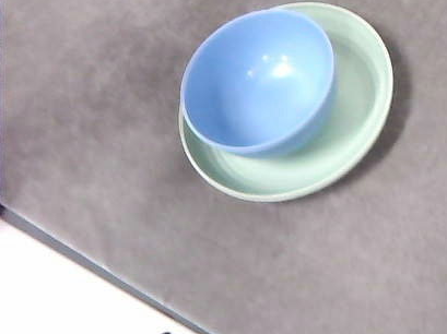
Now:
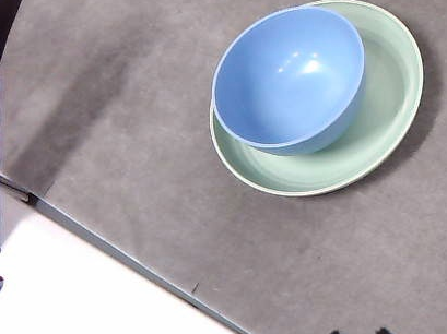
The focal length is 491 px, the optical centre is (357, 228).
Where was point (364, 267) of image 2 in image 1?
[338, 271]
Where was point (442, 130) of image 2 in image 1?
[412, 133]
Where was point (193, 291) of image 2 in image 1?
[166, 300]
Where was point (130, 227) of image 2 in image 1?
[99, 235]
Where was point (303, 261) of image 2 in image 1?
[277, 266]
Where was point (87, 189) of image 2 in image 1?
[54, 196]
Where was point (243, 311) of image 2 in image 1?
[217, 318]
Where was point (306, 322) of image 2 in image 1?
[281, 327]
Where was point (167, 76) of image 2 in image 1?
[135, 81]
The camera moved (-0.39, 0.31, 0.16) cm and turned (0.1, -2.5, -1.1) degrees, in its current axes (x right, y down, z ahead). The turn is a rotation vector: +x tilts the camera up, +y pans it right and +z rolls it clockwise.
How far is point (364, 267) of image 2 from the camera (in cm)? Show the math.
Same point in image 1: (338, 271)
Lens distortion: small
Without the rotation = (338, 271) rotated by (-0.1, 2.5, 1.1) degrees = (359, 272)
Parallax in x = 359 - 364 = -5 px, too small to triangulate
Depth ≈ 39.3 cm
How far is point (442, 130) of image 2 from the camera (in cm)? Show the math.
Same point in image 1: (412, 133)
Lens distortion: small
Without the rotation = (412, 133) rotated by (-0.1, 2.5, 1.1) degrees = (436, 135)
Parallax in x = 436 - 442 = -6 px, too small to triangulate
Depth ≈ 41.5 cm
